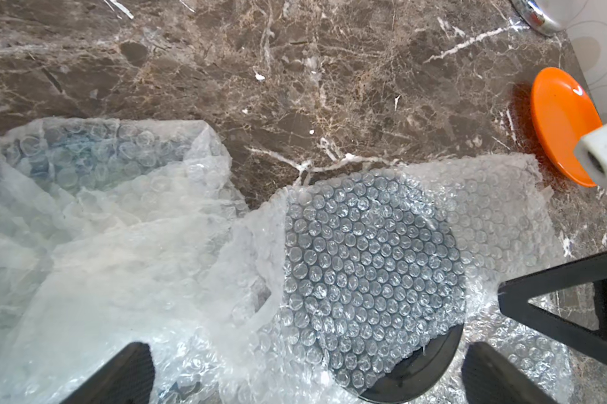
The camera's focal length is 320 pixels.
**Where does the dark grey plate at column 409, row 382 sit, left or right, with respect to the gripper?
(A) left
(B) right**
(B)

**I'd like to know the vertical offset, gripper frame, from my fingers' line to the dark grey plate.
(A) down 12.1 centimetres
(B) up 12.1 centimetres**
(A)

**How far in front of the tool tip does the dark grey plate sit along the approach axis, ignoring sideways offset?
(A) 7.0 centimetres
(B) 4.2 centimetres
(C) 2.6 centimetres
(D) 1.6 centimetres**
(A)

